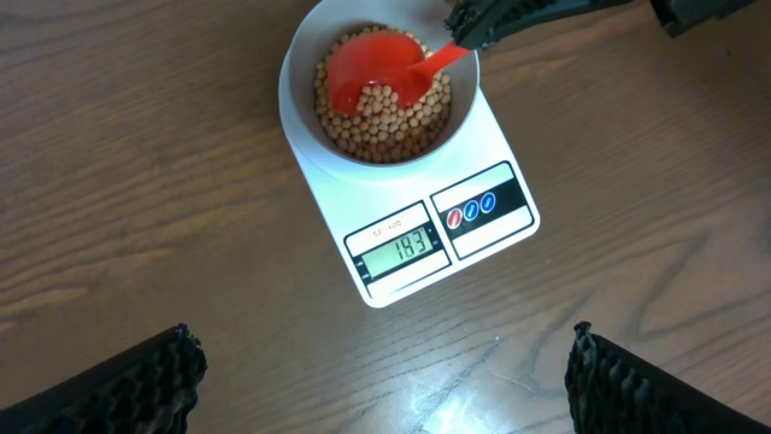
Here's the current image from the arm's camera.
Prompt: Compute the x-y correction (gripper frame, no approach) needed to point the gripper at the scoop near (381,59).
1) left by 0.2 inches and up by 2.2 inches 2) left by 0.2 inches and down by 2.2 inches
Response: 1) left by 0.2 inches and up by 2.2 inches

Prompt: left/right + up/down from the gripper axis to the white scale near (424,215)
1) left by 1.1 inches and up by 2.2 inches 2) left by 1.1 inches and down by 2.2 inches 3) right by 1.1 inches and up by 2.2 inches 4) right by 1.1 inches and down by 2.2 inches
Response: 4) right by 1.1 inches and down by 2.2 inches

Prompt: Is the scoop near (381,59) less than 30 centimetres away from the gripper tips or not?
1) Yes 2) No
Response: 1) Yes

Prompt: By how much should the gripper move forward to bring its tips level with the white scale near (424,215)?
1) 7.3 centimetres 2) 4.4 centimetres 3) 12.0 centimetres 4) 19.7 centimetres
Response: 4) 19.7 centimetres

